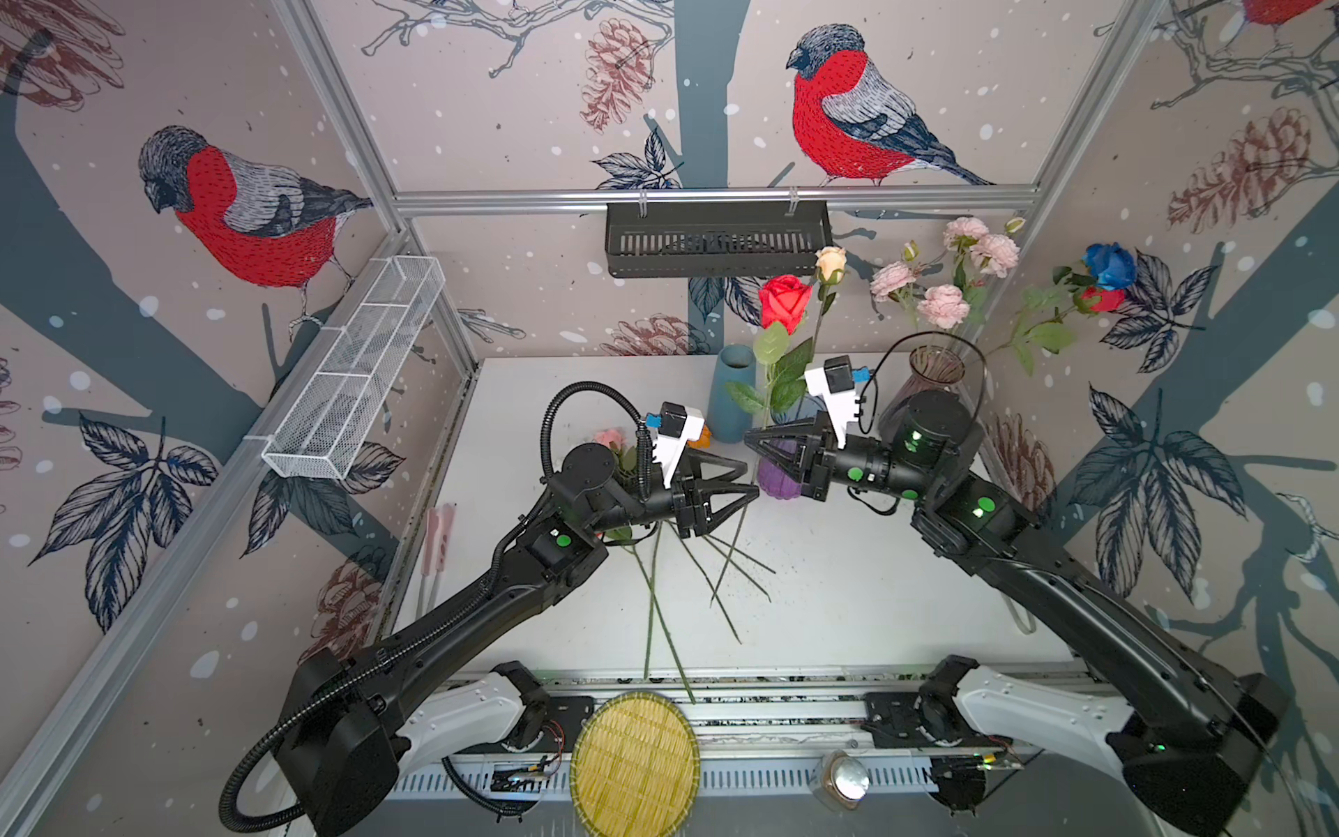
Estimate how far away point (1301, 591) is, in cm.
54.8
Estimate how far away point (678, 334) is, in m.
1.25
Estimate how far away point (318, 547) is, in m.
0.78
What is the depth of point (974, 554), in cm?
48.3
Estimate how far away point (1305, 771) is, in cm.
55.7
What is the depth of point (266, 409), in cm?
67.8
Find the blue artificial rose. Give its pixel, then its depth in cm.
(1111, 266), 72.9 cm
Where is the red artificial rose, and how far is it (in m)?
(1040, 324), 0.814 m
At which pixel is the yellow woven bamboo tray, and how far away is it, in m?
(635, 765), 0.704 m
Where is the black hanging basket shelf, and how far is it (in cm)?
(695, 236), 110.3 cm
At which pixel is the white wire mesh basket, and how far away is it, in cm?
(318, 444), 70.2 cm
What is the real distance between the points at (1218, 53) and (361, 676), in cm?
117.3
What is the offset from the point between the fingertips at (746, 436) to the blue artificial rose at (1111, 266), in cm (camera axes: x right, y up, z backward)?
54.1, 23.6, -13.2
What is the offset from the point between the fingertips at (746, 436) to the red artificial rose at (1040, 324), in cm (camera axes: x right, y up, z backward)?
49.8, 16.6, -21.7
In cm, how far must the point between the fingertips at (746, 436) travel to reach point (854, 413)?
12.5
